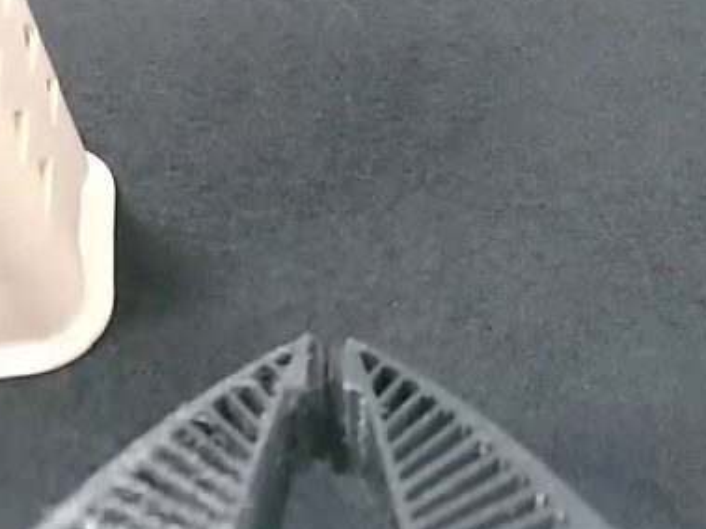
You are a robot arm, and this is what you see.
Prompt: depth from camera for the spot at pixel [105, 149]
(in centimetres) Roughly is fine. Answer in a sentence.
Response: From where the picture was taken, the spot at pixel [105, 149] is about 25cm away.

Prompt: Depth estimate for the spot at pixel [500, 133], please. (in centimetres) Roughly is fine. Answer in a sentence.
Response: The picture puts the spot at pixel [500, 133] at a depth of 25cm.

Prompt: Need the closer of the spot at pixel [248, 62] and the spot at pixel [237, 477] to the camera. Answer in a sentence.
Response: Comparing the spot at pixel [248, 62] with the spot at pixel [237, 477], the nearer to the camera is the spot at pixel [237, 477].

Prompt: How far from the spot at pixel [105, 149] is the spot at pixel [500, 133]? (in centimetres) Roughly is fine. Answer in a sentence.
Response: The Euclidean distance from the spot at pixel [500, 133] to the spot at pixel [105, 149] measures 12cm.

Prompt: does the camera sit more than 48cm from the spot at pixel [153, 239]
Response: No

